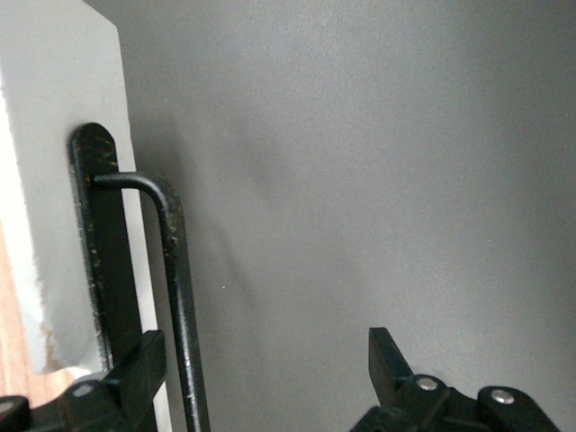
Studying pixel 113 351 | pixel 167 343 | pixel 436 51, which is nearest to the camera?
pixel 113 351

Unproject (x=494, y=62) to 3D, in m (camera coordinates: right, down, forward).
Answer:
(0.153, -0.118, 0.259)

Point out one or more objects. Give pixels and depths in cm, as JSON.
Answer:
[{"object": "black bar handle", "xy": [177, 297], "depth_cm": 14.2}, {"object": "white panel", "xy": [54, 136], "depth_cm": 12.8}]

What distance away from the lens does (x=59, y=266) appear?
125 millimetres

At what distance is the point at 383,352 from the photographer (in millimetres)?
127

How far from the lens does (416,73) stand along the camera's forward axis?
26.5cm

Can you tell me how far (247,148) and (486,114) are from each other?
0.617ft

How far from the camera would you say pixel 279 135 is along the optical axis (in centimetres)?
28.1

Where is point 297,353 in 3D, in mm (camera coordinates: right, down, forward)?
(6, 119, 310)

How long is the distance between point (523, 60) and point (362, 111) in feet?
0.404

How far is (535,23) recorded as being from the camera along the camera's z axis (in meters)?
0.254

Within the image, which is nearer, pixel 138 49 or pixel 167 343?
pixel 138 49

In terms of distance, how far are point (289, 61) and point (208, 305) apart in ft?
0.709

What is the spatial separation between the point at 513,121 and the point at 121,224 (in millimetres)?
280

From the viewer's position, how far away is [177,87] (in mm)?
282

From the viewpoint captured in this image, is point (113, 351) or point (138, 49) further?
point (138, 49)

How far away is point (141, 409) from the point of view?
12.7cm

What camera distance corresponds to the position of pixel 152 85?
0.283 m
